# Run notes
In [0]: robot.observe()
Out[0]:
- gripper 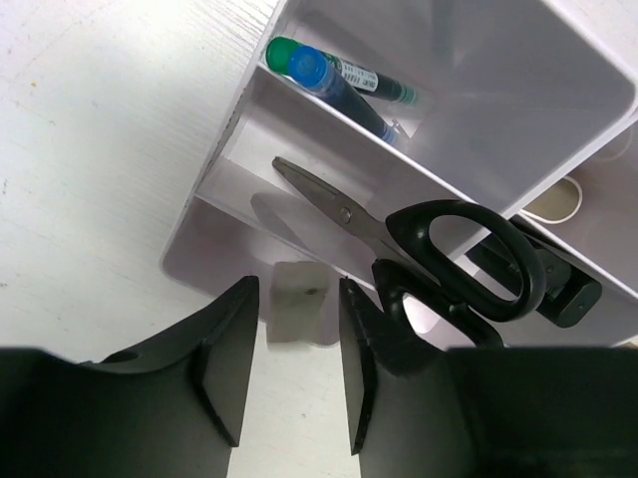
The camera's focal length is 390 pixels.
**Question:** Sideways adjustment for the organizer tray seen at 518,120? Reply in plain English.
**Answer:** The off-center distance of the organizer tray seen at 518,120 from the gripper centerline is 8.0 centimetres right.

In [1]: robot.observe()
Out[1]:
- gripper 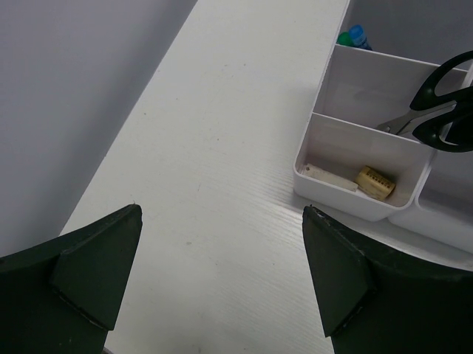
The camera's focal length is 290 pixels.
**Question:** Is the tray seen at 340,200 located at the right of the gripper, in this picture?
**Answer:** Yes.

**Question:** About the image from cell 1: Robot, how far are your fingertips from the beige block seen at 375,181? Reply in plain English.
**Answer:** The distance from the fingertips to the beige block seen at 375,181 is 18.8 centimetres.

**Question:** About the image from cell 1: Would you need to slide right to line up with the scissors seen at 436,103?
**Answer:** Yes.

